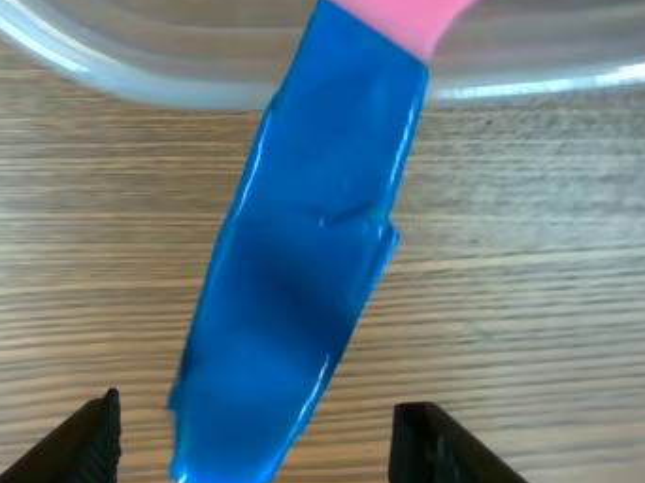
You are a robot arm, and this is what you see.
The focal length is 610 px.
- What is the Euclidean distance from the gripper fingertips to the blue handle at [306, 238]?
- The fingertips are 3.1 centimeters from the blue handle at [306, 238].
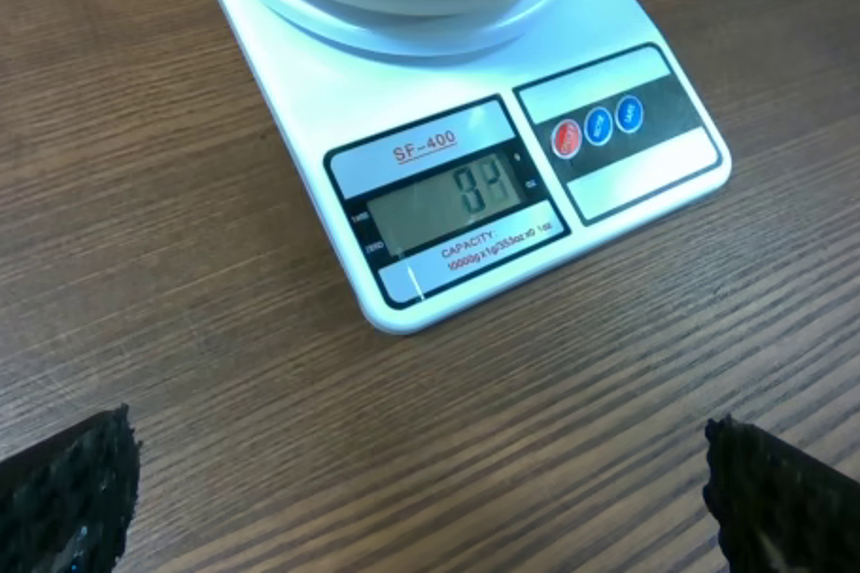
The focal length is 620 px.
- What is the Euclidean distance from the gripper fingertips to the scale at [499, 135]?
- The fingertips are 13.8 centimeters from the scale at [499, 135].
